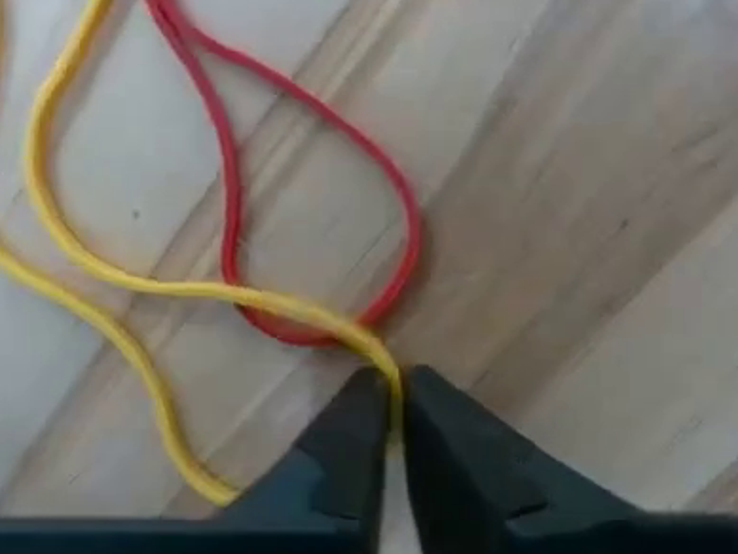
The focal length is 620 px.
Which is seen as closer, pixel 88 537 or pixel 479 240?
pixel 88 537

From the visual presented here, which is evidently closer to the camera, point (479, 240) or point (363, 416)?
point (363, 416)

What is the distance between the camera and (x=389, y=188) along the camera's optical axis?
0.341ft

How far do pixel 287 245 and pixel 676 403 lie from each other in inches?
2.80

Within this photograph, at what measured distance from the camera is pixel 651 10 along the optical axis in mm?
95

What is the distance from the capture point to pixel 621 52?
0.316 feet

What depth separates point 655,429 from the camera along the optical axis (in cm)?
10.6

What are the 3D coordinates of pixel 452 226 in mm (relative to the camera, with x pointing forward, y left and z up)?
(104, -14, 8)

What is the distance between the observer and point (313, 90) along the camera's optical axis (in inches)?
4.03

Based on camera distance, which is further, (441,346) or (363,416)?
(441,346)

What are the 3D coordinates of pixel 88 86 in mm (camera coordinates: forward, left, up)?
(106, 50, 34)

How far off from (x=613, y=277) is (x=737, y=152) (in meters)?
0.03

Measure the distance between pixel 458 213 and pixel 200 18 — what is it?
54mm

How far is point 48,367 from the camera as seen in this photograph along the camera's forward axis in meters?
0.12

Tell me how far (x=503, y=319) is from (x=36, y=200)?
86 millimetres

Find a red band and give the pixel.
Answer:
(298, 190)

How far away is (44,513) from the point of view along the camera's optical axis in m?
0.12

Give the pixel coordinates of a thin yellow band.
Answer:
(54, 222)

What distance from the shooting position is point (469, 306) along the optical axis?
106 mm
